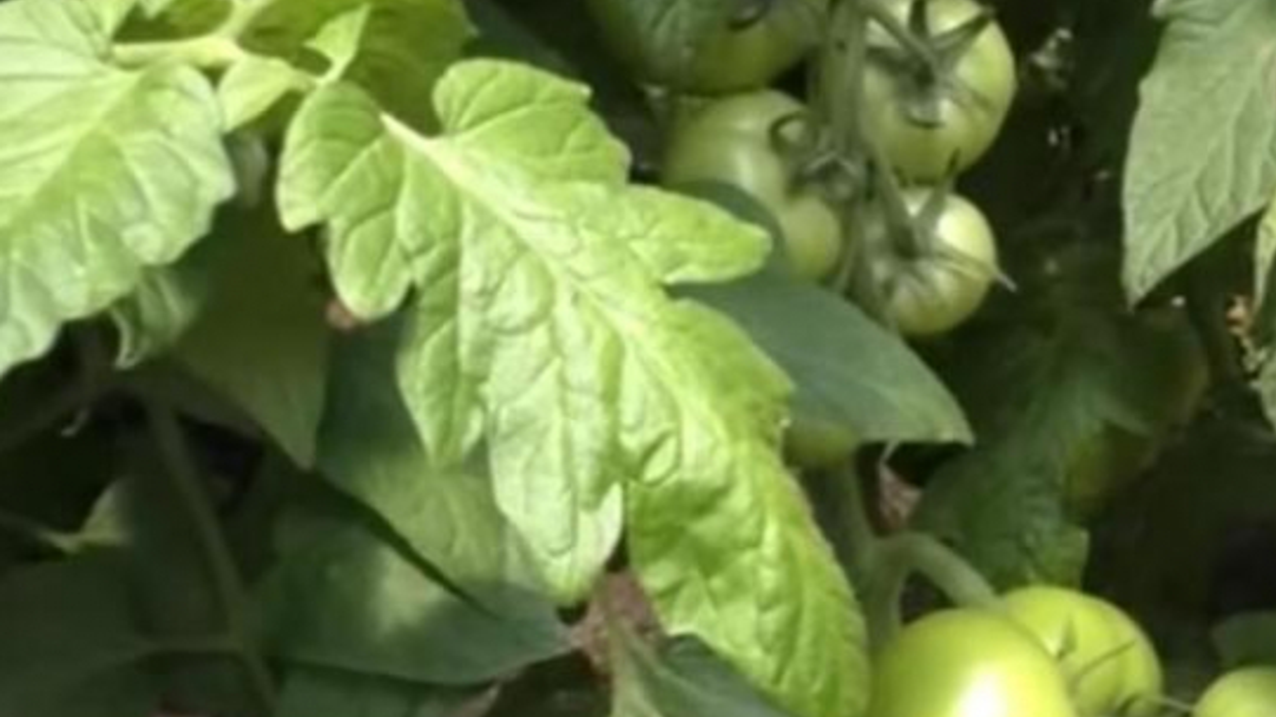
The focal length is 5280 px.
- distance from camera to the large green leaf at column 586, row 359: 37 in.
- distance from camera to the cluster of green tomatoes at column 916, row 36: 45 in.
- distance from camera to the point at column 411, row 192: 37 in.
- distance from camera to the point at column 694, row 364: 38 in.
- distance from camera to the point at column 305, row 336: 40 in.
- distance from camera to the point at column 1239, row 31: 45 in.
